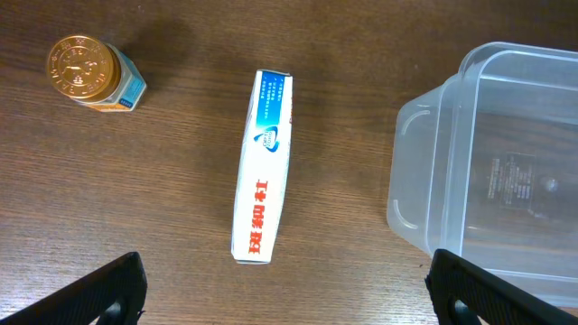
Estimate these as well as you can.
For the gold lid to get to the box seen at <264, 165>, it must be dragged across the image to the right.
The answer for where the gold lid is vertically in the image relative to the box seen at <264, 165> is up.
